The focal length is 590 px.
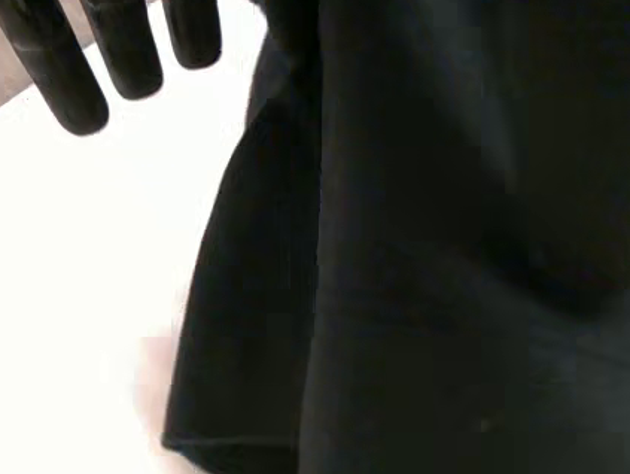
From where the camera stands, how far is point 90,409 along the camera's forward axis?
0.304 meters

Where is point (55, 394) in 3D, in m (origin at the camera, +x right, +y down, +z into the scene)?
(-0.141, 0.086, 0.313)

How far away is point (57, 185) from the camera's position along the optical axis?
0.433 meters

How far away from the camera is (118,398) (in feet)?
1.002

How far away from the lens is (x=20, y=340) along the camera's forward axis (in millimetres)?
343

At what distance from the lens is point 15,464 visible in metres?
0.291

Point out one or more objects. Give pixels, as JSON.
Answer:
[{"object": "cloth", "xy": [484, 307]}]

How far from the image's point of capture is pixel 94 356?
0.325m

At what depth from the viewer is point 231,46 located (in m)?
0.475

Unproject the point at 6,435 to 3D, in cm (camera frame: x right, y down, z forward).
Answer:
(-16.3, 10.5, 30.3)

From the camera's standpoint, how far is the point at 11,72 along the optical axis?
24.77 inches
